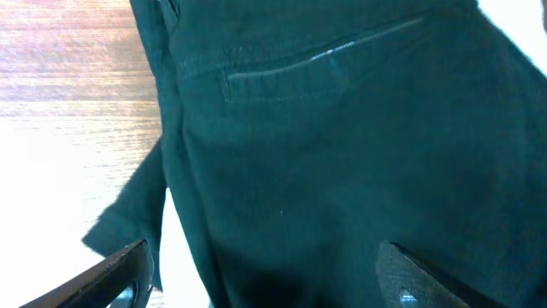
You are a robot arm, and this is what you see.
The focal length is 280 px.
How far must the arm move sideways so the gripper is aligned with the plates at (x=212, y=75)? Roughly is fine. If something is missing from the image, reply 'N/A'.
N/A
